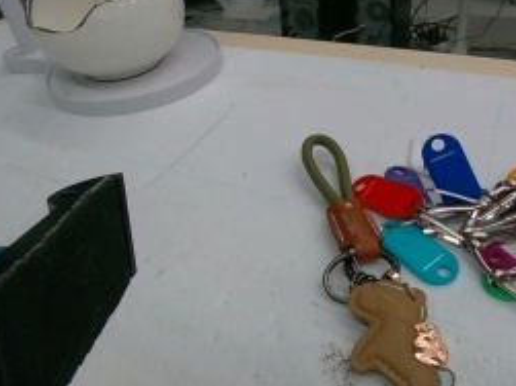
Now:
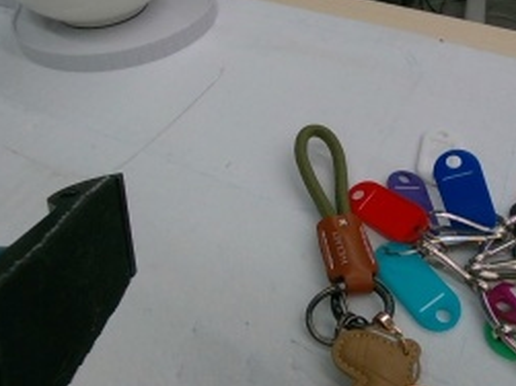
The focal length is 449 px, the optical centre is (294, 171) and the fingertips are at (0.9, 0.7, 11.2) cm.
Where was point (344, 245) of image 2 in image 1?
[351, 222]
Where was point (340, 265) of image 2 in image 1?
[349, 237]
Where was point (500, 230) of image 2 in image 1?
[486, 200]
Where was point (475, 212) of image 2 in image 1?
[463, 187]
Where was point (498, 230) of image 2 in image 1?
[484, 201]
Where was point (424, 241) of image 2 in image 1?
[421, 212]
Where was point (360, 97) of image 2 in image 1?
[355, 114]
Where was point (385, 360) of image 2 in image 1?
[395, 304]
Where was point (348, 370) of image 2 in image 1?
[364, 315]
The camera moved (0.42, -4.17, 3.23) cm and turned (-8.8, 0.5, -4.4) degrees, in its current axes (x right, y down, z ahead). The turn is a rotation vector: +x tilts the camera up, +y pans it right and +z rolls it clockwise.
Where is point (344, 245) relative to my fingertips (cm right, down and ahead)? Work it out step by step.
Same point in image 1: (351, 222)
Lens distortion: small
With the camera's turn undone = (351, 222) rotated by (8.8, -0.5, 4.4) degrees = (345, 157)
Shift in y = 157 - 245 = -88 px
Pixels from centre = 157 - 171 = -14 px
Depth = (focal length * move down - pixels from centre * move ahead) / shift = (449 * (-4.17) - (-14) * 3.23) / (-88) = (-1872.33 - (-45.22)) / (-88) = -1827.11 / (-88) = 20.8 cm
Right of the camera = (x - centre x) * depth / focal length = (344 - 294) * 20.8 / 449 = 2.3 cm
Down from the camera = (y - centre y) * depth / focal length = (245 - 171) * 20.8 / 449 = 3.4 cm
From the fingertips = (right, down, depth) - fingertips = (2.3, 3.4, 20.8) - (0.9, 0.7, 11.2) = (1.4, 2.7, 9.6) cm
Between the fingers? no
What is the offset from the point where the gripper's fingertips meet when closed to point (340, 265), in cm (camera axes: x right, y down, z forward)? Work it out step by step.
Same point in image 1: (349, 237)
Lens distortion: small
With the camera's turn undone = (349, 237) rotated by (8.8, -0.5, 4.4) degrees = (342, 171)
Shift in y = 171 - 265 = -94 px
Pixels from centre = 171 - 171 = 0 px
Depth = (focal length * move down - pixels from centre * move ahead) / shift = (449 * (-4.17) - 0 * 3.23) / (-94) = (-1872.33 - 0) / (-94) = -1872.33 / (-94) = 19.9 cm
Right of the camera = (x - centre x) * depth / focal length = (340 - 294) * 19.9 / 449 = 2.0 cm
Down from the camera = (y - centre y) * depth / focal length = (265 - 171) * 19.9 / 449 = 4.2 cm
From the fingertips = (right, down, depth) - fingertips = (2.0, 4.2, 19.9) - (0.9, 0.7, 11.2) = (1.1, 3.5, 8.7) cm
Between the fingers? no
